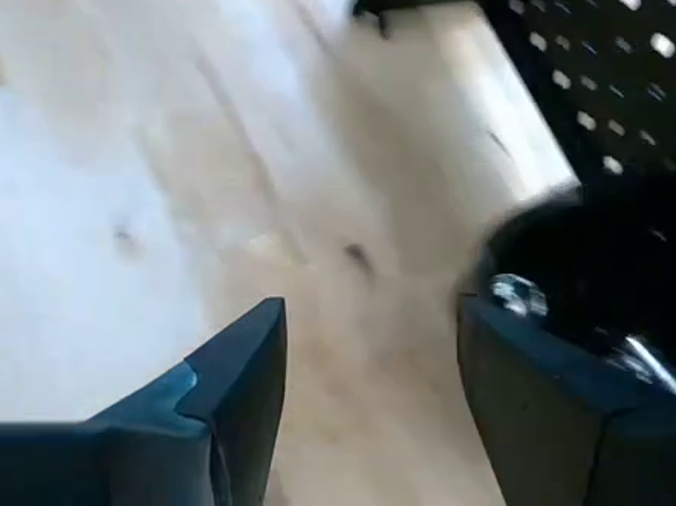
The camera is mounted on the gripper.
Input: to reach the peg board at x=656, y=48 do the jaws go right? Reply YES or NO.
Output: YES
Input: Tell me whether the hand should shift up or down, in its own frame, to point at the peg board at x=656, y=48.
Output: You'd move up.
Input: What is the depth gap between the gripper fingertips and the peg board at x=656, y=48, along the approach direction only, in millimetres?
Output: Estimated 115 millimetres.
